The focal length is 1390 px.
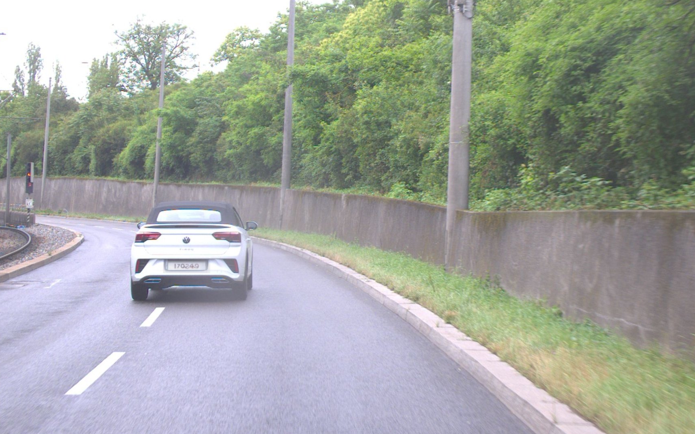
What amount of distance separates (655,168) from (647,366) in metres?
5.74

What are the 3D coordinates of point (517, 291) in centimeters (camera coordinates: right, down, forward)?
(223, 98, 1814)

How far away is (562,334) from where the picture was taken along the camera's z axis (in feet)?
42.1

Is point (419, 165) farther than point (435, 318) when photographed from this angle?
Yes

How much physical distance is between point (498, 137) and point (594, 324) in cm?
1171

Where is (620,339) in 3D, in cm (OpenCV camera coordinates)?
(246, 110, 1249)

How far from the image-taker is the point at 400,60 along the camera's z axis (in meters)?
45.2

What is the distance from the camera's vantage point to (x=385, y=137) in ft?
138

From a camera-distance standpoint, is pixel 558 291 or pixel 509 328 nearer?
pixel 509 328

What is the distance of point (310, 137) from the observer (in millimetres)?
63318

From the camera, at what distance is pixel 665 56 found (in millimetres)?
15432

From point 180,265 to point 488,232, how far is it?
197 inches

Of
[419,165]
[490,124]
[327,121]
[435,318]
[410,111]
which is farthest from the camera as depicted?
[327,121]

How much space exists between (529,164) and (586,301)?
32.9 feet

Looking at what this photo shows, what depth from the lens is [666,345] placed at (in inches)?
448

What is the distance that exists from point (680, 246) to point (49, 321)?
8669 mm

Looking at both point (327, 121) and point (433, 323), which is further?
point (327, 121)

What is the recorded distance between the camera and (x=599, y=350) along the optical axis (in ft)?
39.1

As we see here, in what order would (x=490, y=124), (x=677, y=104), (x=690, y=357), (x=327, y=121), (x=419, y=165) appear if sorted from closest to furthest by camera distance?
1. (x=690, y=357)
2. (x=677, y=104)
3. (x=490, y=124)
4. (x=419, y=165)
5. (x=327, y=121)

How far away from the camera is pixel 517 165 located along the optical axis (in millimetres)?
25027

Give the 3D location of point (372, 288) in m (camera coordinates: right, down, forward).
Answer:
(0.44, 1.22, 23.94)

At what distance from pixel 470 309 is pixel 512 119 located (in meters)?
9.57

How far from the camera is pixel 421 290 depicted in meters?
19.8
